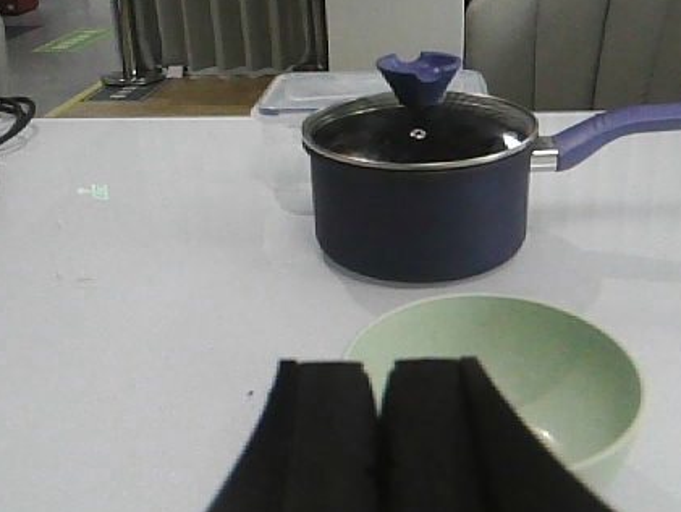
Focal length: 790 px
Q1. Can you tell how far the spot at pixel (455,209) is from the camera (millimeters)?
A1. 523 mm.

Q2. Checking: how far is the spot at pixel (439,213) from my camera right now (millimeters)?
A2. 523 mm.

Q3. How far away from the viewer does the spot at pixel (173,381) sit (millimeters)?
A3. 466 mm.

